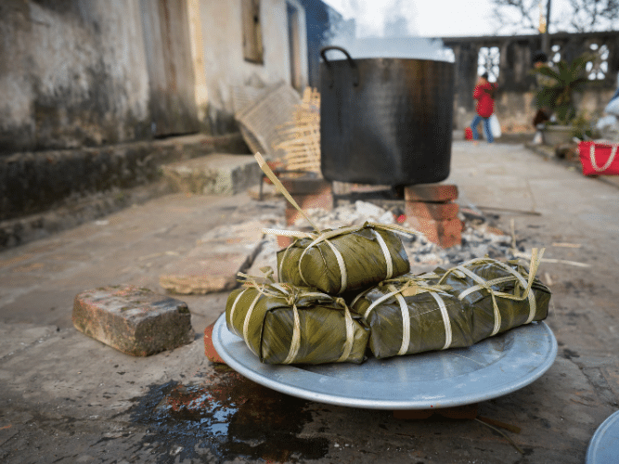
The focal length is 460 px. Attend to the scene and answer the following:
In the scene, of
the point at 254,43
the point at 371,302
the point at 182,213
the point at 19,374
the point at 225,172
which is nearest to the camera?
the point at 371,302

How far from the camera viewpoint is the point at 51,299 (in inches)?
115

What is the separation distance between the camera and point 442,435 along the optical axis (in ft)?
4.70

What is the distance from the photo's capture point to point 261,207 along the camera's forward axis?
16.7 ft

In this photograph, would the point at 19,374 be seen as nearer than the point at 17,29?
Yes

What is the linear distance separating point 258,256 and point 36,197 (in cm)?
245

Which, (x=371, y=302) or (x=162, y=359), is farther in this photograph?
(x=162, y=359)

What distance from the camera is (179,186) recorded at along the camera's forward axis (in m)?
6.51

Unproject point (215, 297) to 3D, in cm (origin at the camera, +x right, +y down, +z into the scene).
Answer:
(-57, 40, 286)

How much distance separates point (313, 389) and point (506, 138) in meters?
14.2

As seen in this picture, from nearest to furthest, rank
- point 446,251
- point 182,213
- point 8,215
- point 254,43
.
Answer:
1. point 446,251
2. point 8,215
3. point 182,213
4. point 254,43

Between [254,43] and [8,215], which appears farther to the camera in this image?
[254,43]

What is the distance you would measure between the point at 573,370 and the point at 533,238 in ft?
7.30

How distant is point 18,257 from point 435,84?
350 centimetres

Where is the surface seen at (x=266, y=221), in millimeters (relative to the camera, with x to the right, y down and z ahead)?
(-384, -97, 4238)

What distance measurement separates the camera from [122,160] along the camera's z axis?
224 inches

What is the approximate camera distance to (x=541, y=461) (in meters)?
1.32

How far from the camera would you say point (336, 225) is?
3397 mm

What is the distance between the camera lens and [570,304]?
8.41 ft

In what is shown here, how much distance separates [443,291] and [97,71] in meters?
5.08

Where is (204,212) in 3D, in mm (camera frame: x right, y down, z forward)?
(-1195, -228, 5372)

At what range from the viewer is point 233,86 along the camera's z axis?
8.30 metres

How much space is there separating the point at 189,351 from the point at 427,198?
2.14m
